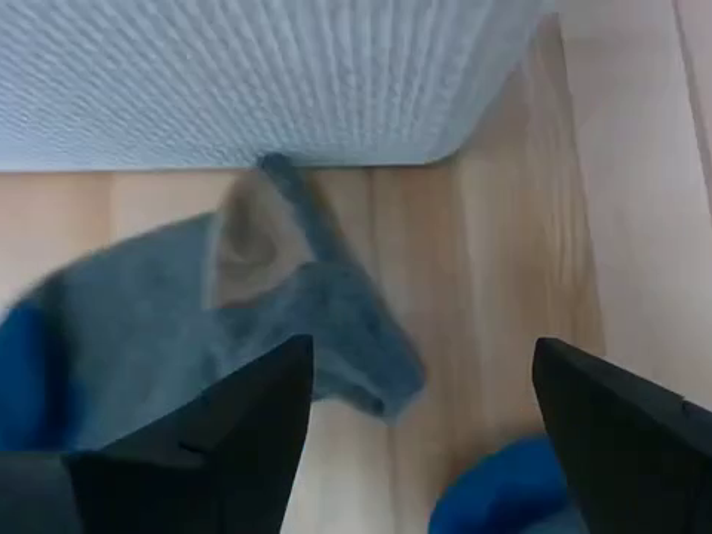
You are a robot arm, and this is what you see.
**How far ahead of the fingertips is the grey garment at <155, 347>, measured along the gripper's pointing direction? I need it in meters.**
0.055 m

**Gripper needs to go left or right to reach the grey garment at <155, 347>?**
Left

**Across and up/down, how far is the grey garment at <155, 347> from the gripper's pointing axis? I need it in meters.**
Left: 0.091 m / down: 0.029 m

